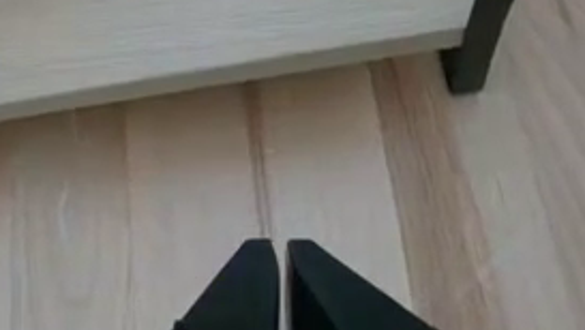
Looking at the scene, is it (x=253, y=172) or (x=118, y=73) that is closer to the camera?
(x=118, y=73)

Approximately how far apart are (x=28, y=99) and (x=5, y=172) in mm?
54

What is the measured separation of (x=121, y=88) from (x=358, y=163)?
3.40 inches

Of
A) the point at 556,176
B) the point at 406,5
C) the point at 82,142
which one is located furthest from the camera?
the point at 82,142

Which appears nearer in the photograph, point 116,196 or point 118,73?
point 118,73

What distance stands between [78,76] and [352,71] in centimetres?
10.0

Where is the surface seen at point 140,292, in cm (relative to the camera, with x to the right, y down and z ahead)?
(-5.4, 4.5, 24.0)

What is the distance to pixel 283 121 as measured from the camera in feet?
0.839

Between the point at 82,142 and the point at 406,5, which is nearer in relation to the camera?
the point at 406,5

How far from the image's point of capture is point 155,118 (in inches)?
10.30

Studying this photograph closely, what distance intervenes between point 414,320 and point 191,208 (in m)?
0.176

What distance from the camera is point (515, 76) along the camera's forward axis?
252mm

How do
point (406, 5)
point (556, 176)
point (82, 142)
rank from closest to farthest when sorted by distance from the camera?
point (406, 5)
point (556, 176)
point (82, 142)

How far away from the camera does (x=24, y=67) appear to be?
22.4 cm

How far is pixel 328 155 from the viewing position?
0.250 m

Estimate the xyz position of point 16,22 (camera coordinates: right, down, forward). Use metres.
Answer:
(-0.096, -0.049, 0.231)

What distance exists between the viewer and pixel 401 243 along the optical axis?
23.7 centimetres

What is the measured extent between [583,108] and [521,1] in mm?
46

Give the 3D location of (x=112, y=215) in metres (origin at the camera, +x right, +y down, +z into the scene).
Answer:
(-0.067, 0.019, 0.251)

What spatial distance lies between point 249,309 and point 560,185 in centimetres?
18.3

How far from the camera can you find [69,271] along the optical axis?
245mm

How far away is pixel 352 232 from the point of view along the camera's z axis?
9.43 inches

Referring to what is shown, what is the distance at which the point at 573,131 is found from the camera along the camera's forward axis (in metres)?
0.243
